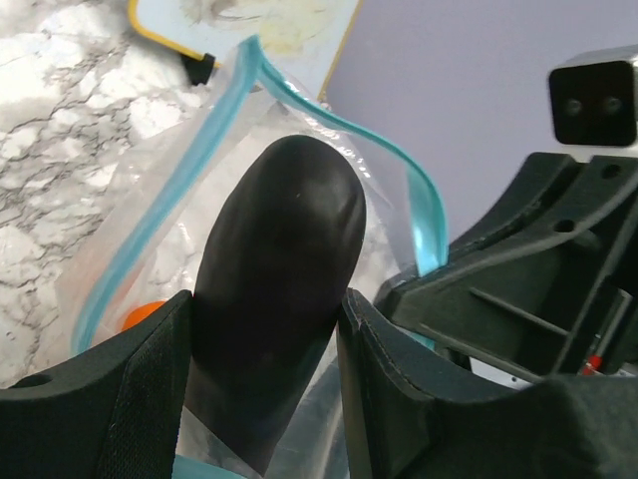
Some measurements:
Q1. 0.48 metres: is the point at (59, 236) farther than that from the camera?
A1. no

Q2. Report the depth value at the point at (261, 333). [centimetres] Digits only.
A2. 12.7

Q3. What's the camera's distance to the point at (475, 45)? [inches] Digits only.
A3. 25.7

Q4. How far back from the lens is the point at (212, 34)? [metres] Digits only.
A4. 0.450

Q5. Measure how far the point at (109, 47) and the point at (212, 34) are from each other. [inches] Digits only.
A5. 4.3

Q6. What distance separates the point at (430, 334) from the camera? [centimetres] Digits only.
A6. 16.5

